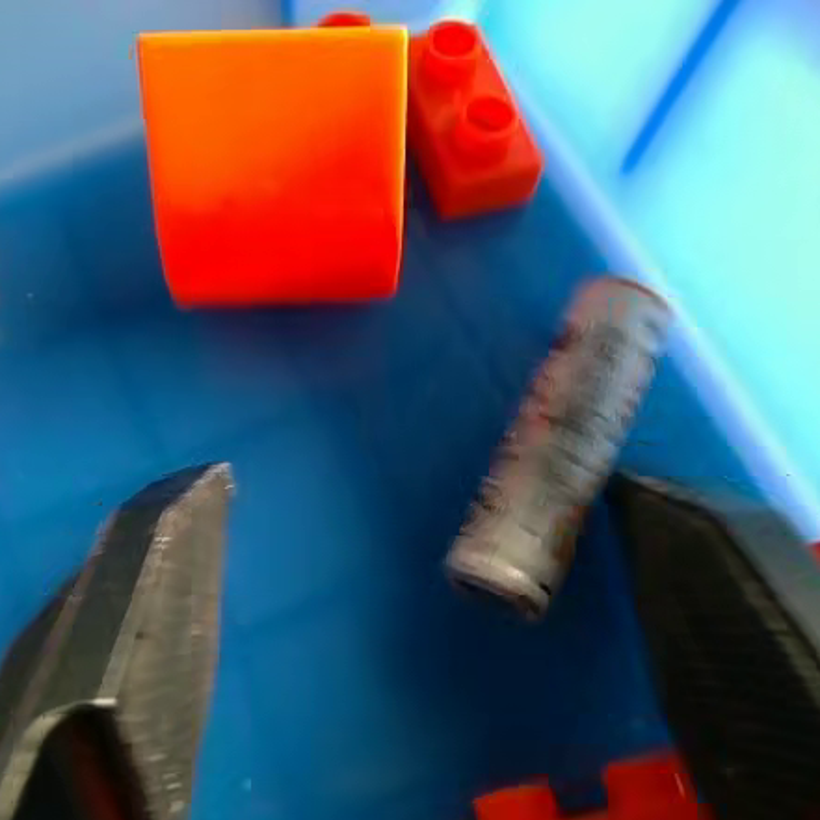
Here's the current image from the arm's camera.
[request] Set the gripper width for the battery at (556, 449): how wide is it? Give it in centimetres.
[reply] The real-world width of the battery at (556, 449) is close to 1.4 centimetres.
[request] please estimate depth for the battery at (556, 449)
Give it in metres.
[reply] The distance between the lens and the battery at (556, 449) is 0.094 metres.
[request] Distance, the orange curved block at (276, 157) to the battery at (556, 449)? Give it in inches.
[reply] distance from the orange curved block at (276, 157) to the battery at (556, 449) is roughly 2.1 inches
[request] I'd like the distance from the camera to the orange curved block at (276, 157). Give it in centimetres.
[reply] Looking through the camera, the orange curved block at (276, 157) is about 10.0 centimetres away.
